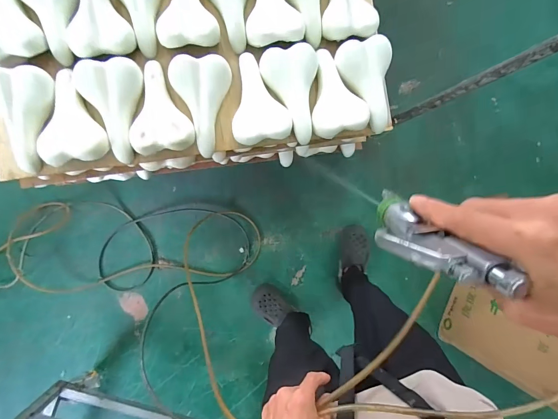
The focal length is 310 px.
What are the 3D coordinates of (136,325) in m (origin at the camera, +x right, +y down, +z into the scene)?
(-0.556, 0.452, 1.214)

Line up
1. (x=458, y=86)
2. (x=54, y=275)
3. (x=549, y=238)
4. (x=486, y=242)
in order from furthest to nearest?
(x=54, y=275) → (x=458, y=86) → (x=486, y=242) → (x=549, y=238)

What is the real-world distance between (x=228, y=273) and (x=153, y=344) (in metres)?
0.39

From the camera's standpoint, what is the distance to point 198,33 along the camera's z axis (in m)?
0.84

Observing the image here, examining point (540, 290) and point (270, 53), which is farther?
point (270, 53)

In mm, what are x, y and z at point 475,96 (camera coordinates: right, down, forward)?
(932, -534, 1470)

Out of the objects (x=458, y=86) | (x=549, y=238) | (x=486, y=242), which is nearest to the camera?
(x=549, y=238)

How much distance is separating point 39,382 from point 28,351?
131 mm

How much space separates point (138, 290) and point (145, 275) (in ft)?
0.21

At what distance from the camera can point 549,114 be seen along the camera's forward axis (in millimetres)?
1481

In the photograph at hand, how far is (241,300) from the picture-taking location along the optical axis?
4.237 feet

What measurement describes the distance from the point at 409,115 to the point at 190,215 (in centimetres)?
90.3

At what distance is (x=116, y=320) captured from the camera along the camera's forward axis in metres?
1.22

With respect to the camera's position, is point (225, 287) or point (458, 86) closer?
point (458, 86)

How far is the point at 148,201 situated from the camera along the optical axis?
4.152 ft

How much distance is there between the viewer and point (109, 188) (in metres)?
1.21

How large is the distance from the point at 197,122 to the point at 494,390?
135.7 centimetres

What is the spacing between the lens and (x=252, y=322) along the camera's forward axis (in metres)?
1.29

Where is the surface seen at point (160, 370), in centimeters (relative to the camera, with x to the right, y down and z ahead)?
(-46.5, 63.1, 121.9)

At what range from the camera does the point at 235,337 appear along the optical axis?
129.1 centimetres

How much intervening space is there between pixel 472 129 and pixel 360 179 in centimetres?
63.9

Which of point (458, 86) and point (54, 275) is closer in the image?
point (458, 86)

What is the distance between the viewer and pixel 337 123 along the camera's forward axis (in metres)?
0.86
